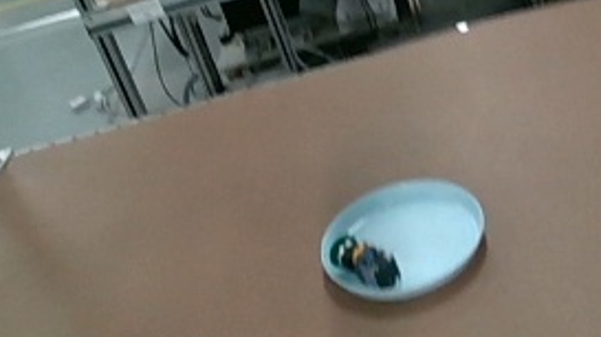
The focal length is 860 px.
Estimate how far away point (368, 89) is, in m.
1.295
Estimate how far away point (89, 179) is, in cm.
127.8
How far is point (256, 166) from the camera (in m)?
1.184
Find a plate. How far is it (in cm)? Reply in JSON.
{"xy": [428, 223], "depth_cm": 96.3}
